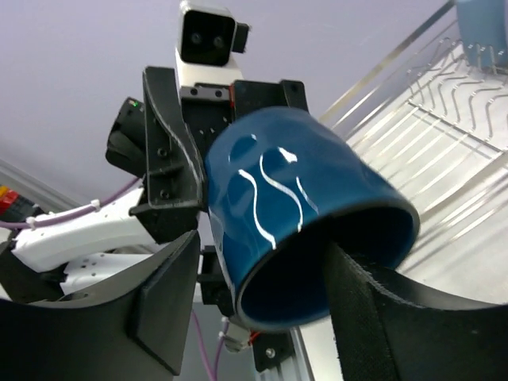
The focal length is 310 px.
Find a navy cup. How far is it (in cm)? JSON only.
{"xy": [291, 190], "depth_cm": 11.9}
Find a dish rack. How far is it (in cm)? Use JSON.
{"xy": [434, 139], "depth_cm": 49.8}
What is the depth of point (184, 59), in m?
0.254
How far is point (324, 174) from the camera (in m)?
0.122
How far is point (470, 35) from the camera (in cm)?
45.2
